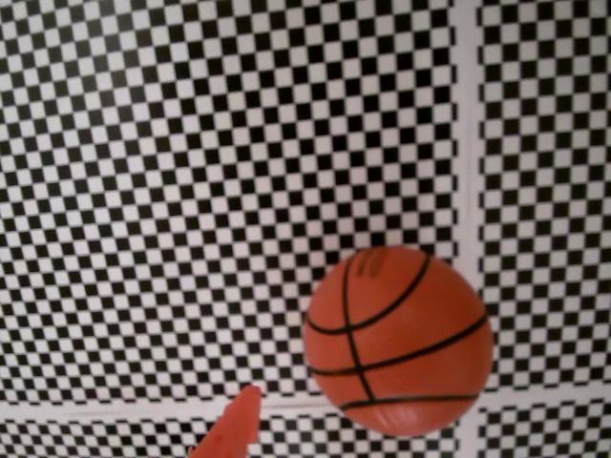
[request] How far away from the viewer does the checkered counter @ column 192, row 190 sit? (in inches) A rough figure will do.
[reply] Depth: 6in.
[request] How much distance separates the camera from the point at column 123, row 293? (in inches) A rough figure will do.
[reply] 6in or so.
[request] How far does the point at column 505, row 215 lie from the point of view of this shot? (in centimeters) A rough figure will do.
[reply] Roughly 14cm from the viewpoint.
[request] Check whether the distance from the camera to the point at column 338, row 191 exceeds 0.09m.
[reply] yes
